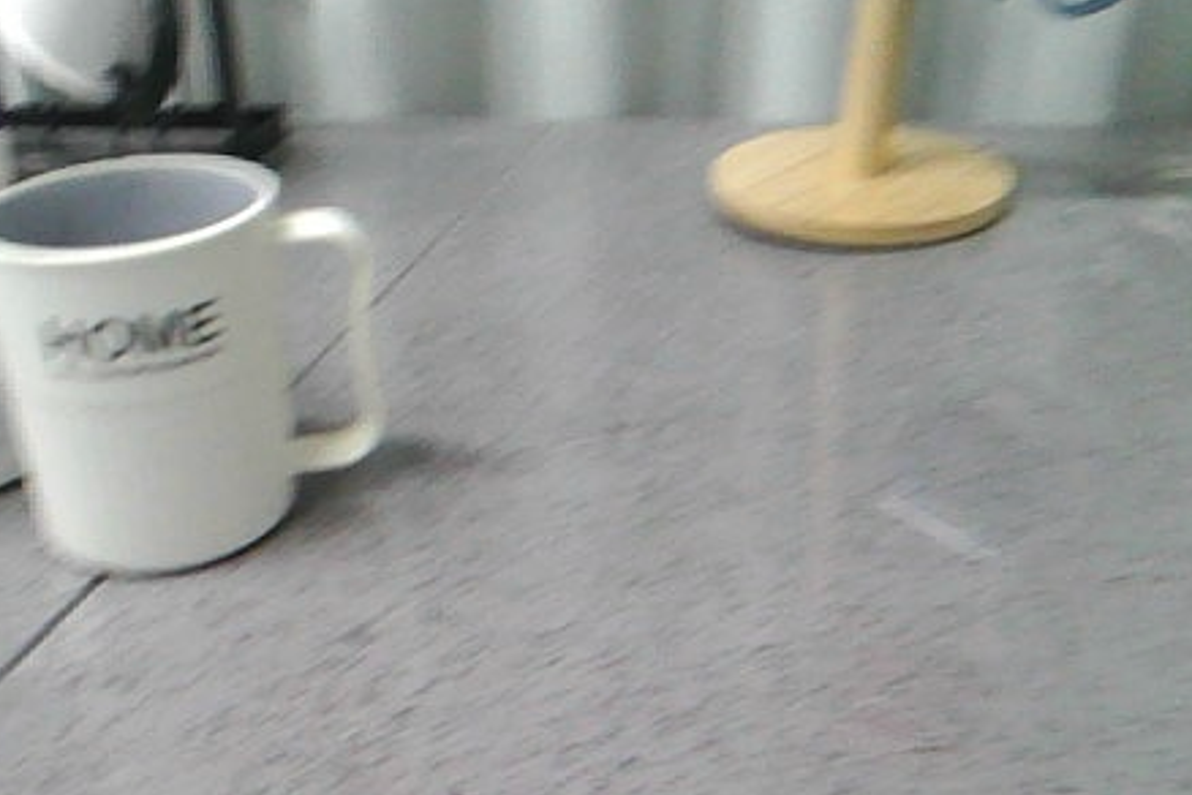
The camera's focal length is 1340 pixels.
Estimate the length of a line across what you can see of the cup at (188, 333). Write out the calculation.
Actual size ~ 11.7 cm
Opposite edges: (138, 158), (248, 543)
Size in pixels = sqrt((248 - 138)**2 + (543 - 158)**2) = 400 px
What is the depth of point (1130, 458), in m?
0.399
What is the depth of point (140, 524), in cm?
37.2
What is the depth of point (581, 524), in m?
0.389
